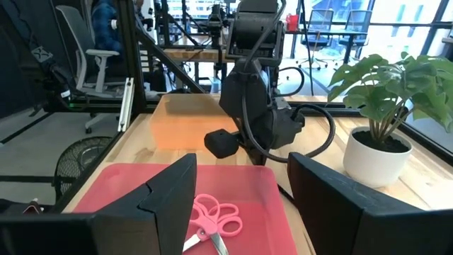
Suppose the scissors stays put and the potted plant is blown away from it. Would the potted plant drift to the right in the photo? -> yes
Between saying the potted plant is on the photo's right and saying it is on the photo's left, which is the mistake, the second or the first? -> the second
